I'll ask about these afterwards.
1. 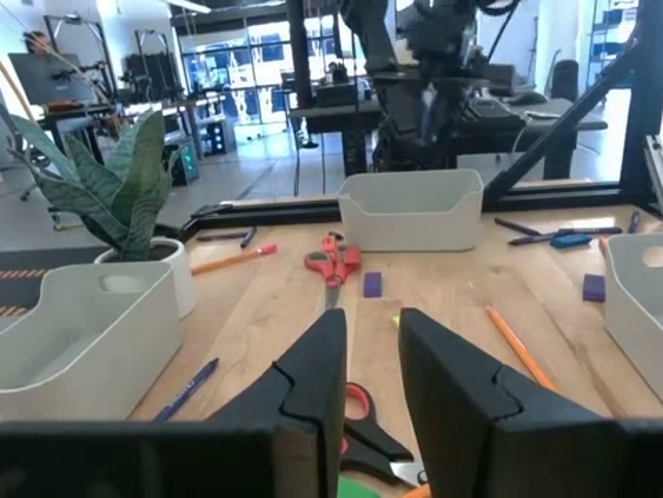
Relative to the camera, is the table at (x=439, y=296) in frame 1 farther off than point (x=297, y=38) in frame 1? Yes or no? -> no
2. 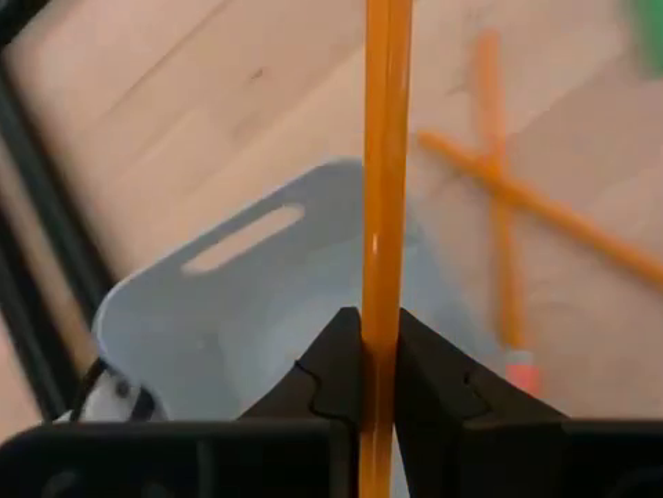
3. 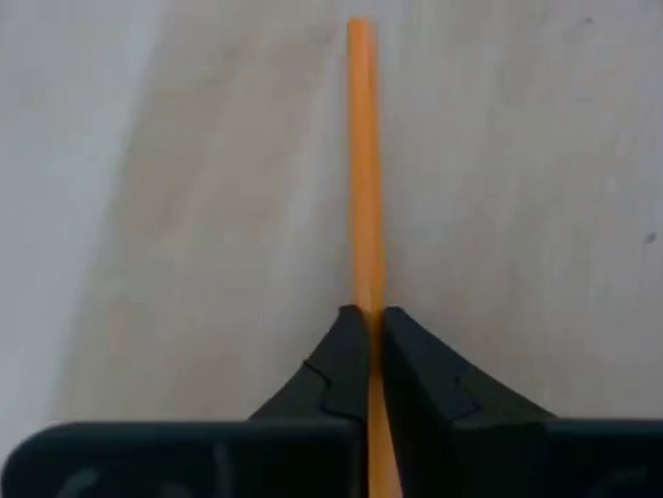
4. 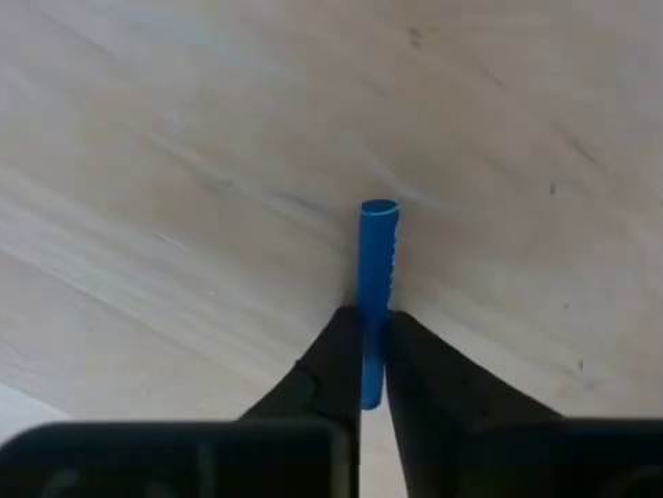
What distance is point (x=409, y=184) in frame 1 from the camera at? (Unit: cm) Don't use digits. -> sixty-seven centimetres
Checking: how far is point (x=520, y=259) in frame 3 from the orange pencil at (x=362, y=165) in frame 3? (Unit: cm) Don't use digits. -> five centimetres
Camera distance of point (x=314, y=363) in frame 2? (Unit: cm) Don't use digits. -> eight centimetres
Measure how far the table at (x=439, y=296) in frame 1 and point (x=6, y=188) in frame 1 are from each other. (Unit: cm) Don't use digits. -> five hundred ninety centimetres
